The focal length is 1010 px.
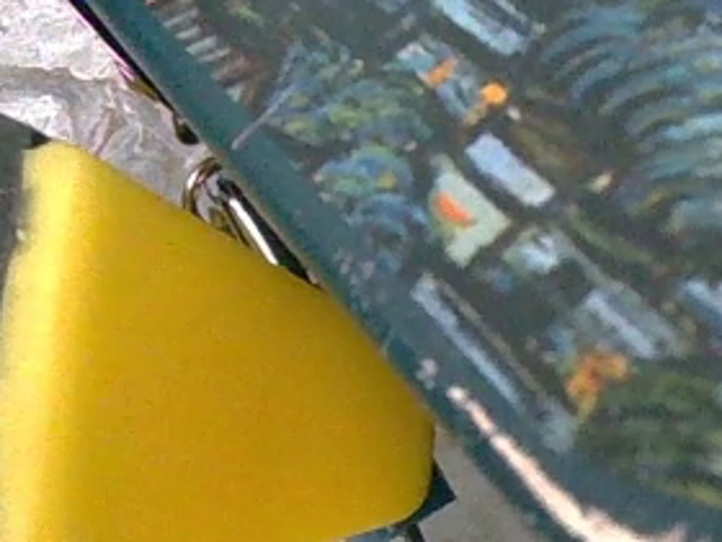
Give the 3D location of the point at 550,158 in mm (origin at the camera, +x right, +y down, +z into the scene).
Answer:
(11, -6, 57)

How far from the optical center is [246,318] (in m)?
0.078

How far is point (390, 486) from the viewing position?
0.087 meters

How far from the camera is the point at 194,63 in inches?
3.18

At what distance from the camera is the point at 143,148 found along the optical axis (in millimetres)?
267

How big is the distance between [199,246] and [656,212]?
0.037 meters

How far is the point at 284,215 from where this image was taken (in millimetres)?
66

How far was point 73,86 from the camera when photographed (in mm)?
306

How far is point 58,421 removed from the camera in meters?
0.067

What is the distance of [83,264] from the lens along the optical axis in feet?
0.229

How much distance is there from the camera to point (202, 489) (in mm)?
73

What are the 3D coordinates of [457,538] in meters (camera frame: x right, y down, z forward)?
(0.015, 0.042, 0.155)

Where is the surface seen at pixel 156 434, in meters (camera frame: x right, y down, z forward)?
(-0.014, 0.011, 0.072)
